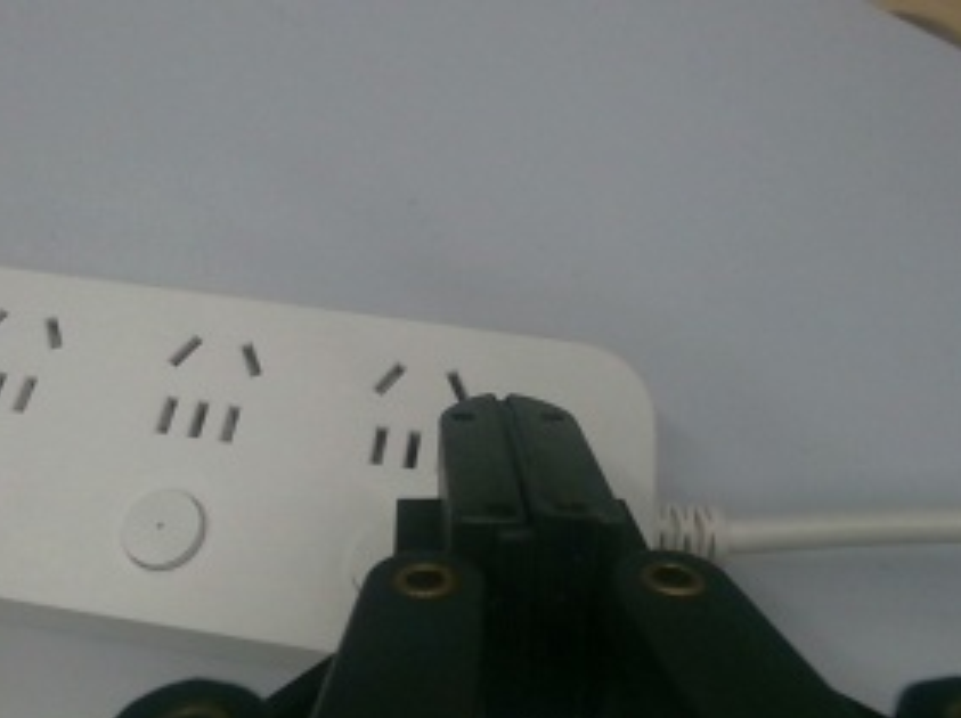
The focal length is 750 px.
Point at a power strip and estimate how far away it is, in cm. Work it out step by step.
Pixel: (131, 453)
Edge pixels: (145, 625), (188, 296)
Size in the image = sqrt((188 - 145)^2 + (625 - 296)^2) = 332 px
Actual size ≈ 6.7 cm
Distance = focal length * actual size / size in the image = 750 * 6.7 / 332 = 15.1 cm
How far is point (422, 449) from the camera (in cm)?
14.2
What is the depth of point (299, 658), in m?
0.132
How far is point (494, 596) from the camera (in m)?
0.079
